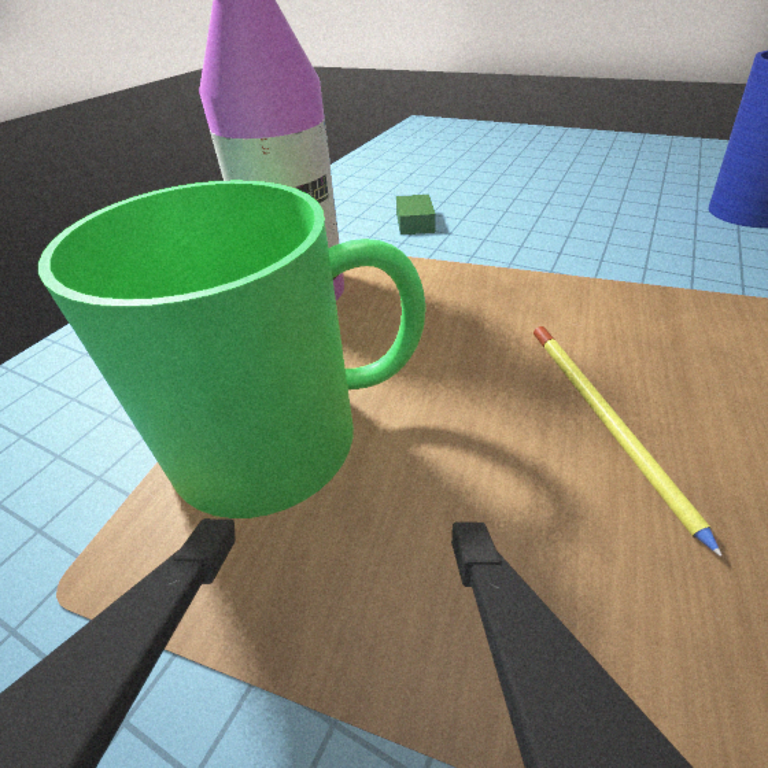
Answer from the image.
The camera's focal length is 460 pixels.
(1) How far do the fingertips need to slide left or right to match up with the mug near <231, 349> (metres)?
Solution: 0.031 m left
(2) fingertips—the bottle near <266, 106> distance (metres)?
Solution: 0.192 m
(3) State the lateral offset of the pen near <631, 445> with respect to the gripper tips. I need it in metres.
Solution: 0.119 m right
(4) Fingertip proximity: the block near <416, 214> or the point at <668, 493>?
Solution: the point at <668, 493>
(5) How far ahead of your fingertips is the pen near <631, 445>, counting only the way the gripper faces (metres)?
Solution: 0.055 m
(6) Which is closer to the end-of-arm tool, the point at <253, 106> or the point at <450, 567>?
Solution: the point at <450, 567>
